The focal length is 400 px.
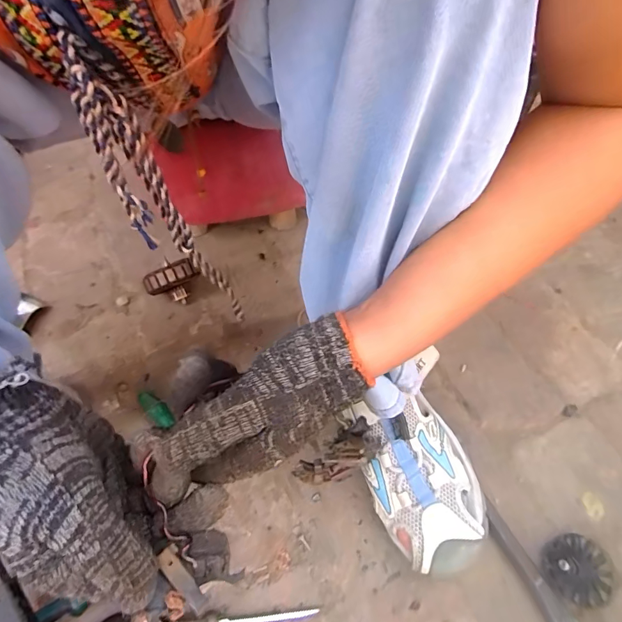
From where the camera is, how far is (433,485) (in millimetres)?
393

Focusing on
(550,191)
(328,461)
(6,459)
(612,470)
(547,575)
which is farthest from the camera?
(612,470)

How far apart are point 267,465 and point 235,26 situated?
0.224 meters

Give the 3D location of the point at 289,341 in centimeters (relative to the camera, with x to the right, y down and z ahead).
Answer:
(-1.2, 1.6, 21.8)

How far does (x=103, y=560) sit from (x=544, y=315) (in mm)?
598

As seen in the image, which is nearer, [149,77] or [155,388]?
[149,77]

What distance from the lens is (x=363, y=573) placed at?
0.402 m

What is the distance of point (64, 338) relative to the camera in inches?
21.65

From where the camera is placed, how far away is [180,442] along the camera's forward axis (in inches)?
8.08

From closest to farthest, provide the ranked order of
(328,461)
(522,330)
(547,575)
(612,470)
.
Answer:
(328,461), (547,575), (612,470), (522,330)

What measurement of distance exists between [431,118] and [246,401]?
0.531 ft

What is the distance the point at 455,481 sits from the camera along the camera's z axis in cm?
39.6

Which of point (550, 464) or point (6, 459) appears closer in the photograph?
point (6, 459)

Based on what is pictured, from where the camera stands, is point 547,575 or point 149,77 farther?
point 547,575

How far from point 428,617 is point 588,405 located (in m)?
0.310

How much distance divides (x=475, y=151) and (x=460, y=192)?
2.5 centimetres

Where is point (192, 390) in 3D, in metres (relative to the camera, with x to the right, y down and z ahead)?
(-0.070, 0.046, 0.241)

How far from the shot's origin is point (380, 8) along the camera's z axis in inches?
5.68

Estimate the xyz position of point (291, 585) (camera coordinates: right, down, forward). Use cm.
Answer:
(-1.8, 25.9, 39.6)

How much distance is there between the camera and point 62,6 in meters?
0.151

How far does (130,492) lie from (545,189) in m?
0.294

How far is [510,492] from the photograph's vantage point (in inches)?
17.34

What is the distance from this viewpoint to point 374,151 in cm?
18.6
